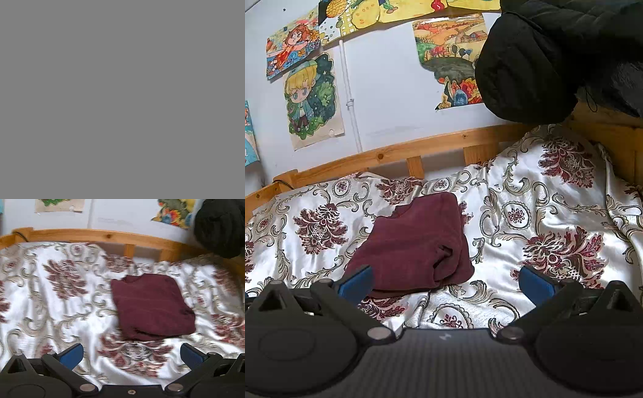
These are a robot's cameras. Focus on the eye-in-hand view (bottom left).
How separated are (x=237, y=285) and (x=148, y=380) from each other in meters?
0.654

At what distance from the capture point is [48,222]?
2.062 feet

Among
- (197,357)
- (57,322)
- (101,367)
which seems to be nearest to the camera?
(197,357)

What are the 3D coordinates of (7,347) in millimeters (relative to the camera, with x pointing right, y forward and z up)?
(-209, 198, -83)

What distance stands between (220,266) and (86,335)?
68.5 centimetres

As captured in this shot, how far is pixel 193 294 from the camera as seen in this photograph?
0.552m

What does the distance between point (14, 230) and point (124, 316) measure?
671 millimetres

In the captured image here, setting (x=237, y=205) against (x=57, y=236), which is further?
(x=57, y=236)

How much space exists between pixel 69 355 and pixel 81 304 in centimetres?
33.6

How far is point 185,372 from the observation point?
276 mm

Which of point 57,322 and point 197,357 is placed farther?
point 57,322

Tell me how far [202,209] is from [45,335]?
0.706 meters

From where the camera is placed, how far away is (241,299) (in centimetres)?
51.4

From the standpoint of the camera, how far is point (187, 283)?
23.22 inches

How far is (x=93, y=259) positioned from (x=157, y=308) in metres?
0.378

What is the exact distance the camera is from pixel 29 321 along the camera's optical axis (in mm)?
291

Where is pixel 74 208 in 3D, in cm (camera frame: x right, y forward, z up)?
(-24.4, 62.5, 45.1)

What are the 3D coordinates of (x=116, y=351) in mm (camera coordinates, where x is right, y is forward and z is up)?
(-14, 307, -114)

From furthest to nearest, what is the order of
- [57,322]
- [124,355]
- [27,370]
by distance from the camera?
1. [57,322]
2. [124,355]
3. [27,370]

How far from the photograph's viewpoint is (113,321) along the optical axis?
39.8 centimetres

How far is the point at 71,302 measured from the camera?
421 millimetres

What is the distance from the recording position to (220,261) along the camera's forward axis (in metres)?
0.642

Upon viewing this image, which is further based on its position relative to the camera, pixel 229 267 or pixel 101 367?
pixel 229 267
